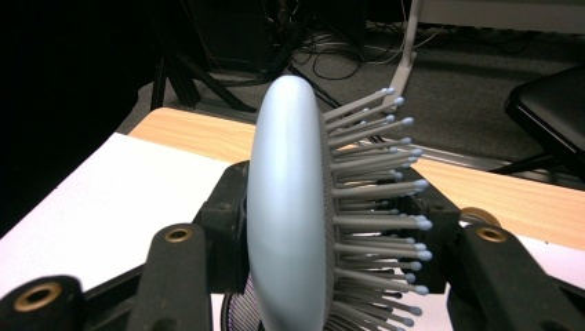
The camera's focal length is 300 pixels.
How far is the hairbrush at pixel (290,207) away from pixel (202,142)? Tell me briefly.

17.9 inches or so.

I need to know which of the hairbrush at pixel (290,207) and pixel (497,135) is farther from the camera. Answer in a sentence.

It's pixel (497,135).

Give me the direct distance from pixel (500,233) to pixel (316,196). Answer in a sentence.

It comes to 1.7 inches.

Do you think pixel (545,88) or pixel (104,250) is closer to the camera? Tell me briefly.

Pixel (104,250).

